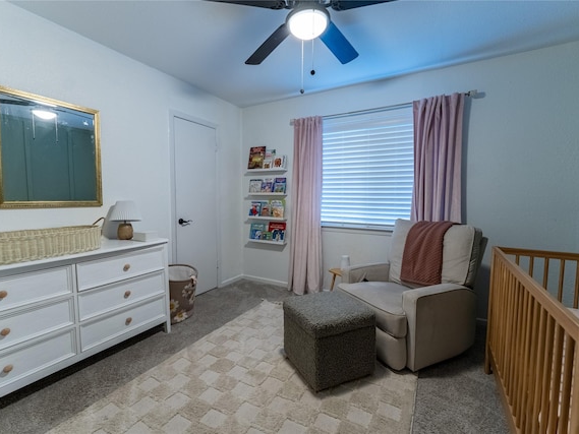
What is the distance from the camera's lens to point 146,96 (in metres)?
2.49

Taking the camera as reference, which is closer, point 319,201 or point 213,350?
point 213,350

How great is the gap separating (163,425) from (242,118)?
3322mm

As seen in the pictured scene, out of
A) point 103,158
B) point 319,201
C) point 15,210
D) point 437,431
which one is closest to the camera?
point 437,431

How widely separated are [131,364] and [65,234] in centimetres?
97

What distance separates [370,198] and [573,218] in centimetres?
159

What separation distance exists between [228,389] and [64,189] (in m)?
1.82

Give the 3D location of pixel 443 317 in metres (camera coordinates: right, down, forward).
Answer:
(1.01, 0.66, 1.77)

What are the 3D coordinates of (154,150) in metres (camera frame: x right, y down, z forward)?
(-1.30, -0.63, 2.59)

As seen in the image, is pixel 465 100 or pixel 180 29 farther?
pixel 465 100

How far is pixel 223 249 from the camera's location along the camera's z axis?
3478mm

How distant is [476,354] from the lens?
6.57ft

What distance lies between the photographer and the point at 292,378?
1714mm

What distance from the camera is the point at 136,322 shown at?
6.65ft

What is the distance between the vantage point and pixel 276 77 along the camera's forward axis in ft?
8.84

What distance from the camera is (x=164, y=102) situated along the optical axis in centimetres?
266

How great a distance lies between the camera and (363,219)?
9.80 ft

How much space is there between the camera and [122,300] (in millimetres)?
1926

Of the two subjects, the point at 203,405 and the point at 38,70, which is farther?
the point at 38,70

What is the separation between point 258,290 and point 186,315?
3.25ft

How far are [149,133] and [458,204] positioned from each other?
290 cm

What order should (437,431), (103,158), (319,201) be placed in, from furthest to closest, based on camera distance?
1. (319,201)
2. (103,158)
3. (437,431)

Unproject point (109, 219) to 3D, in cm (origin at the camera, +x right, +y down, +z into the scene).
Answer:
(-149, 2, 223)
